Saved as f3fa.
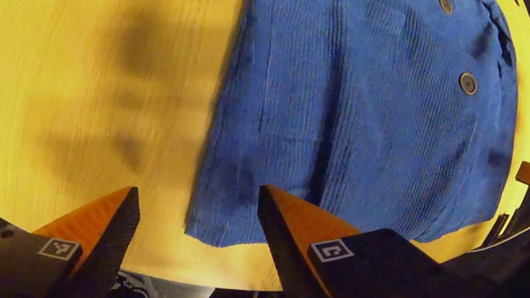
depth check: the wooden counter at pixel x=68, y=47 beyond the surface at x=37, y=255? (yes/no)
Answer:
Yes.
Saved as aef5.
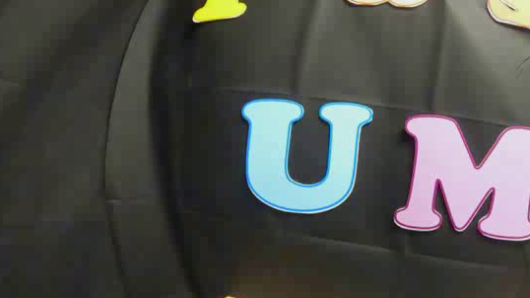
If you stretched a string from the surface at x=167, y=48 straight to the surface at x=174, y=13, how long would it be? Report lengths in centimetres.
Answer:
Close to 16.3 centimetres.
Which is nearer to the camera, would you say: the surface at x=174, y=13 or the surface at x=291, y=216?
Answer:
The surface at x=291, y=216 is the nearer one.
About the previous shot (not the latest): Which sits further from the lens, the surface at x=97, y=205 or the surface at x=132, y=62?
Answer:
It would be the surface at x=132, y=62.
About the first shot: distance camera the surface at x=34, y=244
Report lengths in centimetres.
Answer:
That's 6.3 centimetres.
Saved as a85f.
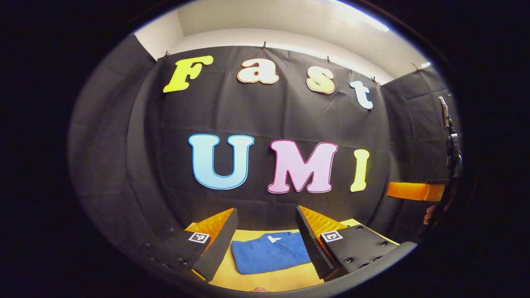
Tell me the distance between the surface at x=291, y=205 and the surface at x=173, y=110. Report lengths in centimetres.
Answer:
About 85.0 centimetres, straight-line.
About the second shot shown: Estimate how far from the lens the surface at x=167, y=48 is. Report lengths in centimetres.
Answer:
Maybe 101.2 centimetres.
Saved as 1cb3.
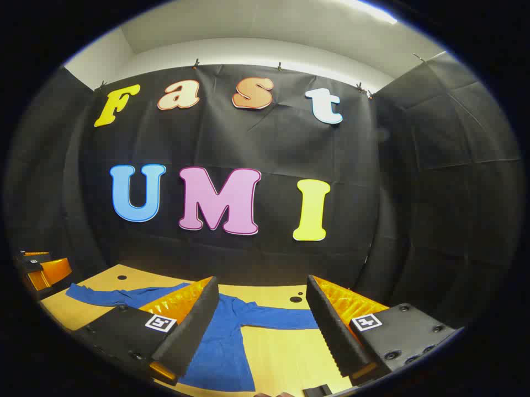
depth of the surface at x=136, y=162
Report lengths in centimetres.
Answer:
It's 67.1 centimetres away.
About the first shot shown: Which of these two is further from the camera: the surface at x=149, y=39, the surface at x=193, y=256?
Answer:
That's the surface at x=193, y=256.
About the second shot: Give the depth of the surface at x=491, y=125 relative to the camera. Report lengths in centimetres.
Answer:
Maybe 59.6 centimetres.
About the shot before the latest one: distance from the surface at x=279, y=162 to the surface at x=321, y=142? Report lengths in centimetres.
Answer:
roughly 23.3 centimetres
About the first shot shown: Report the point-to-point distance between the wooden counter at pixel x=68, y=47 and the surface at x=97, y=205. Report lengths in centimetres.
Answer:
About 15.2 centimetres, straight-line.
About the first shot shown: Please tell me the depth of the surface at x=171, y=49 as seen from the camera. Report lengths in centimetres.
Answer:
Roughly 16.7 centimetres from the viewpoint.
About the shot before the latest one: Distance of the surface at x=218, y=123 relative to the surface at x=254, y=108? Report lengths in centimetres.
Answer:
Just about 18.7 centimetres.
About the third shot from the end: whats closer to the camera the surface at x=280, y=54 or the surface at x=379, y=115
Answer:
It's the surface at x=379, y=115.
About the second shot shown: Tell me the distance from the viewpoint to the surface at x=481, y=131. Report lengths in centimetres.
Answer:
Its depth is about 60.5 centimetres.
